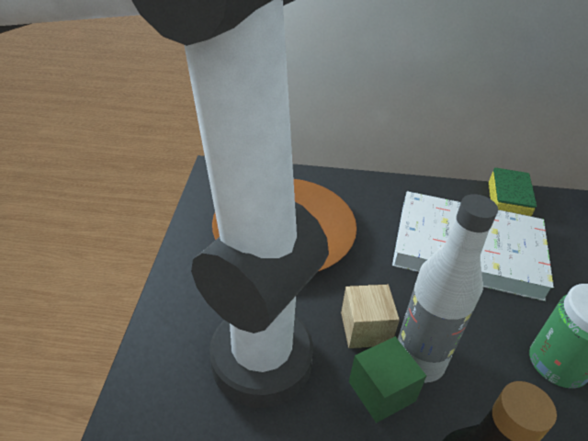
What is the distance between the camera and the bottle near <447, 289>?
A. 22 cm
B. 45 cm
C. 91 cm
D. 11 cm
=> B.
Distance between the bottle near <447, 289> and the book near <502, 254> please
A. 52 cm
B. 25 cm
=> B.
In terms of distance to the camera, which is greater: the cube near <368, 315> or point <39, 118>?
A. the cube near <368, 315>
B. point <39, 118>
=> B.
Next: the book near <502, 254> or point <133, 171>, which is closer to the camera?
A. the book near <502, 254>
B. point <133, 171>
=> A.
